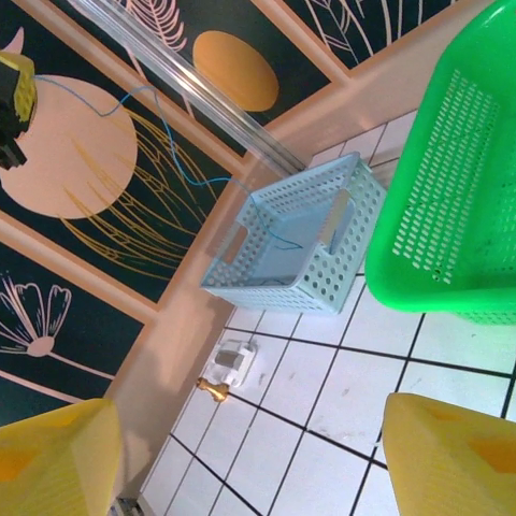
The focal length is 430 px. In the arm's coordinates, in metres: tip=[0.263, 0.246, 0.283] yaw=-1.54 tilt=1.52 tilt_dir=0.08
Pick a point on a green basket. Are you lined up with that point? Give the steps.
Green basket: pixel (477, 239)
Spot straight below the gripper: right of the image
Gap right in the image ≈ 0.065 m, ignoring height (the point only appears left of the landing spot because of the viewpoint)
Gap up in the image ≈ 0.301 m
Image right, in the arm's axes = (cos(yaw), sin(yaw)) = (cos(-1.54), sin(-1.54)) = (0.031, -1.000)
Image up, in the arm's axes = (-sin(yaw), cos(yaw)) = (1.000, 0.031)
Move = gap right × image right + gap up × image up = 0.065 × (0.031, -1.000) + 0.301 × (1.000, 0.031) = (0.303, -0.056) m
Goal = tip + move = (0.263, 0.246) + (0.303, -0.056) = (0.566, 0.190) m
Distance to move = √(0.303² + (-0.056)²) = 0.308 m
Lined up (within 0.02 m)? 0.308 ≥ 0.02, so no
